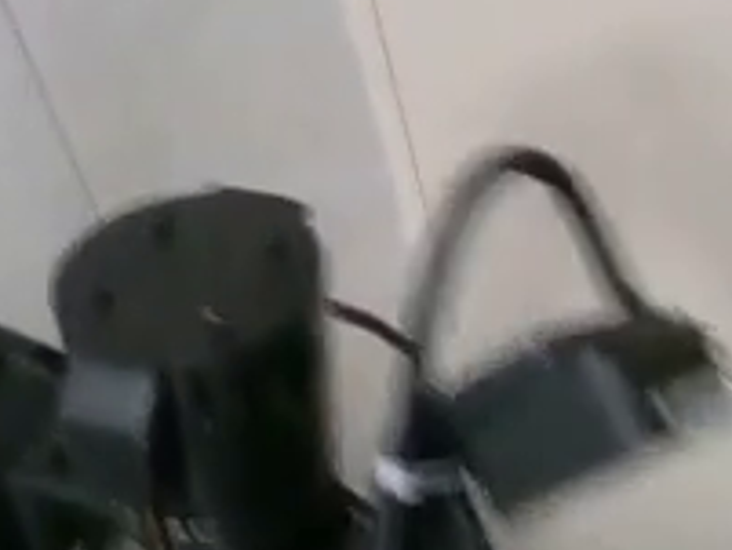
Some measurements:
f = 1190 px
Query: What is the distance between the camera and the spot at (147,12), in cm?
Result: 71.9 cm.
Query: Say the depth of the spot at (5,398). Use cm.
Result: 33.4 cm.
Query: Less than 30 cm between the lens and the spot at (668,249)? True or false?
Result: False.
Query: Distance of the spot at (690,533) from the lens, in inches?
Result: 30.1 in.
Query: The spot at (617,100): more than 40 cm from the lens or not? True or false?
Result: True.
